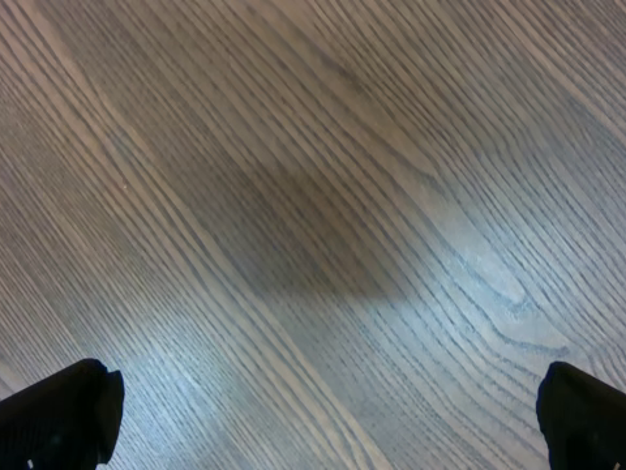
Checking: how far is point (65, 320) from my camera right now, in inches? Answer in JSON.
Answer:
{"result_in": 10.6}
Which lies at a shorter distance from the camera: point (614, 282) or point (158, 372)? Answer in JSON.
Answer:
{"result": "point (614, 282)"}
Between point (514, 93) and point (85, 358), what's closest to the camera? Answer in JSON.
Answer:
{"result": "point (514, 93)"}
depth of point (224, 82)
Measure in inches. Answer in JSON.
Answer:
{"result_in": 9.7}
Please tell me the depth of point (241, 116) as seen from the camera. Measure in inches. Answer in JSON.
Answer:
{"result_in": 9.7}
